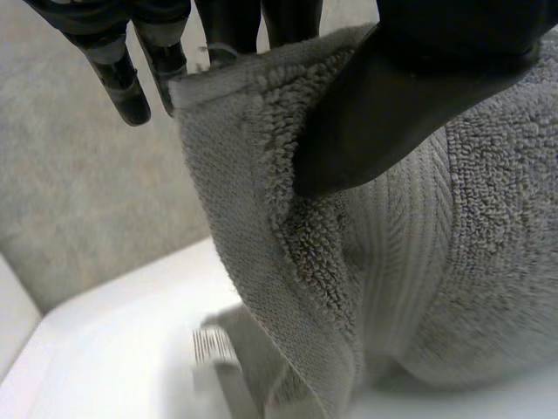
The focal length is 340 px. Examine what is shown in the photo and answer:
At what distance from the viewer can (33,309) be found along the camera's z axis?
56.5 cm

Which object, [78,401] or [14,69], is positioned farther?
[14,69]

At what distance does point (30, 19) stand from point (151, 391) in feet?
1.812

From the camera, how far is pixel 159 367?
14.50 inches

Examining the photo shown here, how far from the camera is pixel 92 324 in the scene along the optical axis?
1.622 ft

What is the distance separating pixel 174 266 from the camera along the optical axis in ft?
1.933

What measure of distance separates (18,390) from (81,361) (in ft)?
0.234

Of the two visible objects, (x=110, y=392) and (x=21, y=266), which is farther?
(x=21, y=266)

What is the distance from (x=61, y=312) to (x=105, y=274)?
9.0 centimetres

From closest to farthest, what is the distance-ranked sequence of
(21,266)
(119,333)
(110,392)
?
1. (110,392)
2. (119,333)
3. (21,266)

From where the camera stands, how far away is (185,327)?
1.376 ft

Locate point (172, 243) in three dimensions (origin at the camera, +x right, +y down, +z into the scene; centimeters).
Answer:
(-20.3, 5.9, 64.5)

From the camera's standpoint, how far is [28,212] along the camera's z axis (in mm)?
557

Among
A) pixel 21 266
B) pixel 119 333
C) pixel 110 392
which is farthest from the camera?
pixel 21 266

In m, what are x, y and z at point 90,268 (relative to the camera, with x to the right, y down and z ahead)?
(-0.338, 0.100, 0.606)

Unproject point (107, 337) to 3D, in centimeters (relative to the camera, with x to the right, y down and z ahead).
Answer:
(-22.8, 16.6, 45.1)

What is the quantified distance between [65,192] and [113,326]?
0.252m

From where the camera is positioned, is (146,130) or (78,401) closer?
(78,401)

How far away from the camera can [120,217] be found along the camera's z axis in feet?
1.988

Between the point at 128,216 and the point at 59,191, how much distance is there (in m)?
0.114

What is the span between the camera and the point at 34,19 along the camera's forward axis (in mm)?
509

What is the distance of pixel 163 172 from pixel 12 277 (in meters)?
0.293

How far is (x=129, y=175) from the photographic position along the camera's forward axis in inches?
23.47
